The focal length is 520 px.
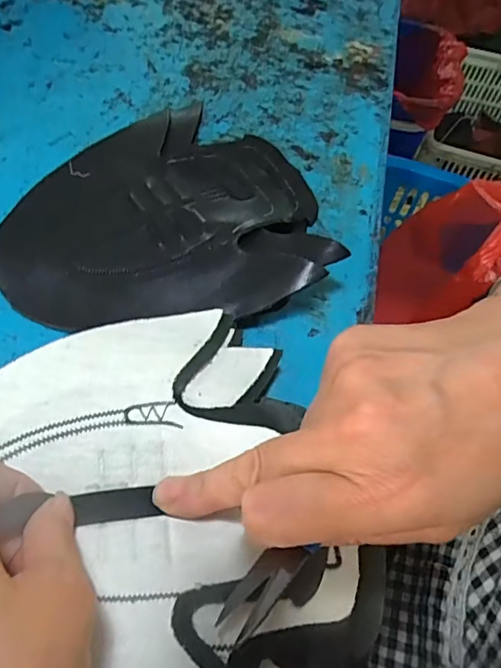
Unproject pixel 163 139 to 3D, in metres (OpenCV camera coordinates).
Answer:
(-0.059, -0.132, 0.350)

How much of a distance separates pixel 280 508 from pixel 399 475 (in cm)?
3.8

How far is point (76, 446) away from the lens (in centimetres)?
21.5

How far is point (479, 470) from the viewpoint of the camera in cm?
16.5

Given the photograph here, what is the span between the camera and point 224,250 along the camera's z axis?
300 mm

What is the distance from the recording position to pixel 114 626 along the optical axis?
0.584 feet

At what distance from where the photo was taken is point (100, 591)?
18.5 centimetres

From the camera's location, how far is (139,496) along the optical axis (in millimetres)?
210

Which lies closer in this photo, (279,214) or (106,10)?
(279,214)

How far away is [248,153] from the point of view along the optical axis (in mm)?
362

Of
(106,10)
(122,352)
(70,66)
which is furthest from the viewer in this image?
(106,10)

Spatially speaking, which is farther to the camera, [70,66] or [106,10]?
[106,10]

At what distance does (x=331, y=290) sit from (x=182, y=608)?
196 millimetres

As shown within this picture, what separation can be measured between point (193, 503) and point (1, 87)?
35.2 centimetres

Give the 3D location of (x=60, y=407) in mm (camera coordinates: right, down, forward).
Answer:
(-83, 32, 220)

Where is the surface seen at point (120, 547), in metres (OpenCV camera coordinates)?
(-0.051, 0.083, 0.196)

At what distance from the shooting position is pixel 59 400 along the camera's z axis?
8.73 inches

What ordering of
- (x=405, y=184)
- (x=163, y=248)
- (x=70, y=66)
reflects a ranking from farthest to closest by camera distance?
1. (x=405, y=184)
2. (x=70, y=66)
3. (x=163, y=248)

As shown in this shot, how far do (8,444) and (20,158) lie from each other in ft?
0.717

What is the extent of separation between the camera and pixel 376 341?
0.602 feet

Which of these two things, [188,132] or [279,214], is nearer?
[279,214]

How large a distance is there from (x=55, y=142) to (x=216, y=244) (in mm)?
153

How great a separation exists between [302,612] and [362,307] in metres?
0.174
